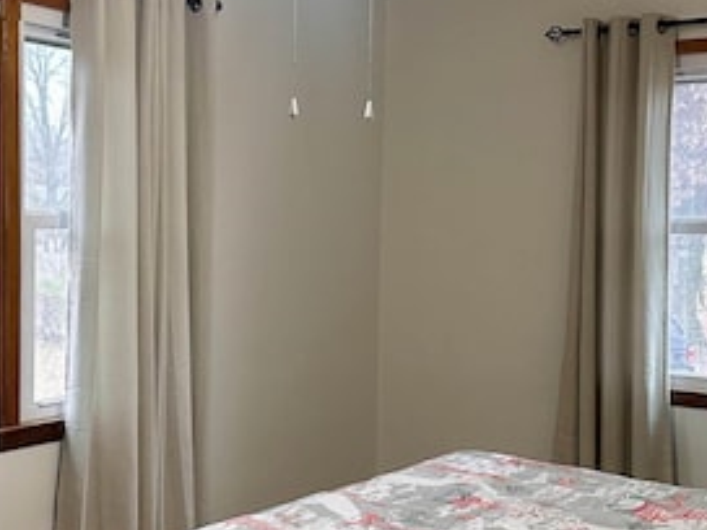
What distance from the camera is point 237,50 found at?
451 centimetres

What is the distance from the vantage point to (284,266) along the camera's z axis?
4.77m

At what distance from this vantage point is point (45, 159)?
3737mm

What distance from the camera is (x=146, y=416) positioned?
3890 millimetres

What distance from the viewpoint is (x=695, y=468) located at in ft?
15.0

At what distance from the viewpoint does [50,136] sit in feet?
12.3

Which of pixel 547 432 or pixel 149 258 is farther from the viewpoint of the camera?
pixel 547 432

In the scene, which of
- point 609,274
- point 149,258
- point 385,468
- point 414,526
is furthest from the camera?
point 385,468

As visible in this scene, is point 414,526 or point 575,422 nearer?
point 414,526

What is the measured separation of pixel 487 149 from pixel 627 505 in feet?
7.21

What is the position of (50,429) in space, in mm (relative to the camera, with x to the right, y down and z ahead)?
(-1020, 556, 3759)

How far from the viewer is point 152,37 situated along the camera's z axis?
386cm

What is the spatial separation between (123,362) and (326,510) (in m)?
1.04

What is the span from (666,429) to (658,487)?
3.55 ft

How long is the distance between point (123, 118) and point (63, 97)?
0.72 ft

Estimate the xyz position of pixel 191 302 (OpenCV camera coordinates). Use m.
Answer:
(-0.59, 0.14, 4.10)

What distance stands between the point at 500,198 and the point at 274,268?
3.59 ft

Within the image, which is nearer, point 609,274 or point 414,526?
point 414,526

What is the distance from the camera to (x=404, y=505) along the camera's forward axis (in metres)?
3.19

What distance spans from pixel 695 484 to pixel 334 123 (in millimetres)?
2163

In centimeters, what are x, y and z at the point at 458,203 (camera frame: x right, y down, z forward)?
(48, -28, 520)

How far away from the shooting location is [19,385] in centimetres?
368

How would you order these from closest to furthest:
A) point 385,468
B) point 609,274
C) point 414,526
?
point 414,526, point 609,274, point 385,468
